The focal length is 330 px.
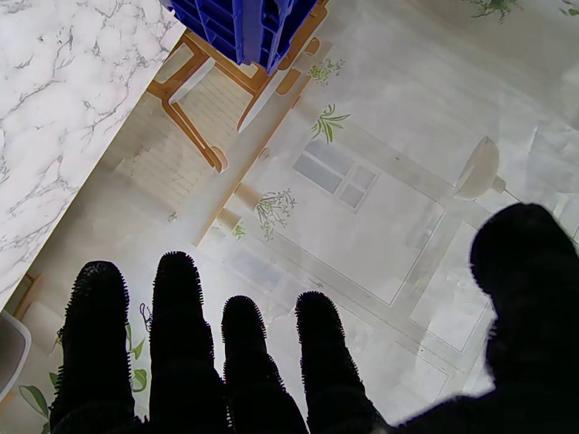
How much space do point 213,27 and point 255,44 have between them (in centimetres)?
3.4

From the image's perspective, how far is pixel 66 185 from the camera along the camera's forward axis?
1.325 ft

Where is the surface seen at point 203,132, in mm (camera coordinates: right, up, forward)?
(-158, 153, 593)

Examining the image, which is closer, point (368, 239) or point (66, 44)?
point (66, 44)

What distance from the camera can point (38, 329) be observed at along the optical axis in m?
0.494

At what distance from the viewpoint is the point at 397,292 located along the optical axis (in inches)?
25.06

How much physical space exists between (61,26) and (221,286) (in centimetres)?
43.4

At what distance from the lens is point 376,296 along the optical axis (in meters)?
0.631

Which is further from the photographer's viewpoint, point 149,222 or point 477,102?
point 477,102

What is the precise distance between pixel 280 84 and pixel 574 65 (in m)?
0.659

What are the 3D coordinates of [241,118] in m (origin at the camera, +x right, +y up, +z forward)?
(-0.094, 0.189, 0.631)

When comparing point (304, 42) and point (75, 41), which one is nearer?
point (75, 41)

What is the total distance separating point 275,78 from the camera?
66.3 cm

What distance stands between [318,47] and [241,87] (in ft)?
0.614

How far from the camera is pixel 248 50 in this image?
0.787ft

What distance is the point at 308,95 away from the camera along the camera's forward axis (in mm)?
669

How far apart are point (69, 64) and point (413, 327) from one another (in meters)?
0.652

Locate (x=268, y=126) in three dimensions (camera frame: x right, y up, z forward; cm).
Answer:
(-4.2, 17.6, 64.6)

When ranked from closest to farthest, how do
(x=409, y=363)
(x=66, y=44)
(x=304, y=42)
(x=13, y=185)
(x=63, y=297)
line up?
1. (x=66, y=44)
2. (x=13, y=185)
3. (x=63, y=297)
4. (x=409, y=363)
5. (x=304, y=42)

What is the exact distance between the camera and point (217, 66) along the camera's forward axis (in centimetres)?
61.6

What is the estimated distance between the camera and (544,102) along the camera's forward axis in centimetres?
73.5

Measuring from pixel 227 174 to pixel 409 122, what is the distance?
15.09 inches

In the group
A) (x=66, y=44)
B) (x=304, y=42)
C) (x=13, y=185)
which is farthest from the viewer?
(x=304, y=42)
